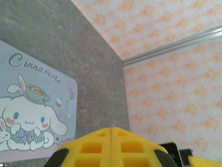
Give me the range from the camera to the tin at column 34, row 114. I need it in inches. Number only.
6.9
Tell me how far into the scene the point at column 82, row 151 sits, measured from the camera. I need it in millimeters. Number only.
70
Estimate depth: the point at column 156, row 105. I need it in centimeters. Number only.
70.0
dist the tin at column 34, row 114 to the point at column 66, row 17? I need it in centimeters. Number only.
34.9
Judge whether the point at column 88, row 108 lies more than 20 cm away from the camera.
yes
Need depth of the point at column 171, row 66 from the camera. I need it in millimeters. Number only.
728
